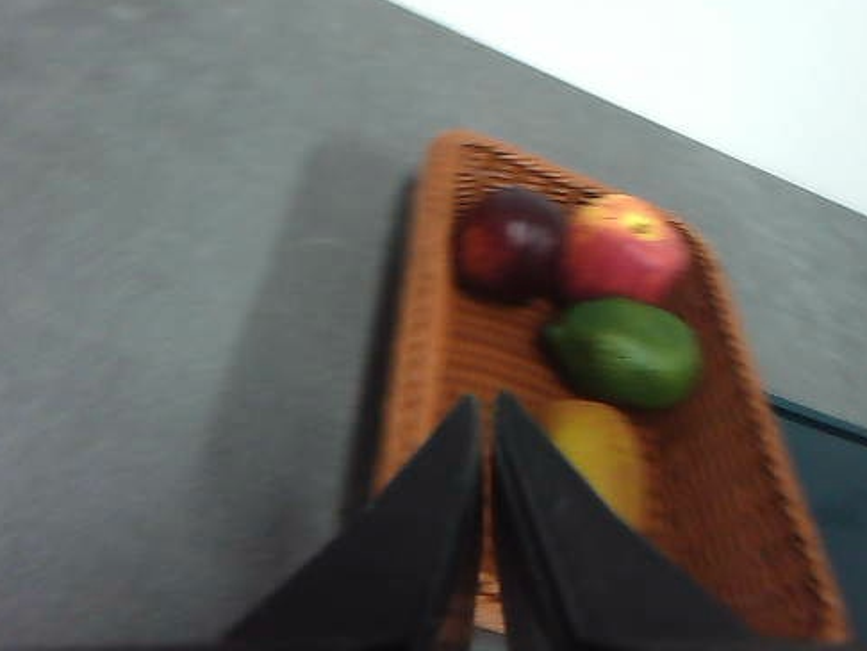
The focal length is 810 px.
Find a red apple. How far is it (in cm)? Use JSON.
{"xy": [623, 250], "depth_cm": 44.0}
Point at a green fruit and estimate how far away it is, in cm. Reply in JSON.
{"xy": [627, 352], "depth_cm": 40.5}
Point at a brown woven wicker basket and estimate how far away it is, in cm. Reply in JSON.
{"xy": [730, 516], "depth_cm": 37.4}
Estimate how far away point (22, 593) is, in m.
0.257
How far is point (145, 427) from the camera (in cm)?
31.7
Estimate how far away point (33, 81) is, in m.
0.439
